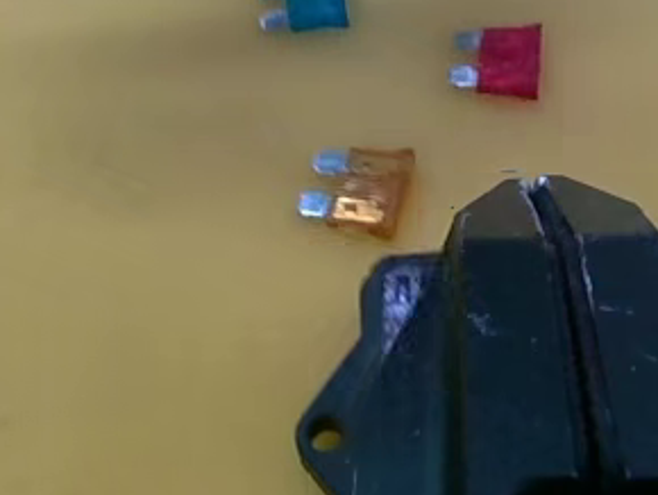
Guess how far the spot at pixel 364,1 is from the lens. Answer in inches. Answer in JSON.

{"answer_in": 8.1}

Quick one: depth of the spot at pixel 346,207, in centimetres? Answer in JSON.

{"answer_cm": 17.3}

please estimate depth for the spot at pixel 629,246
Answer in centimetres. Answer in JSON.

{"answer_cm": 7.2}

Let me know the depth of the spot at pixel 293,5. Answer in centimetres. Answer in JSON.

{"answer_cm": 20.1}

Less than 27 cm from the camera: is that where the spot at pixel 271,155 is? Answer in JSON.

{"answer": true}

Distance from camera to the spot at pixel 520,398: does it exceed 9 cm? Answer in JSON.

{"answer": false}

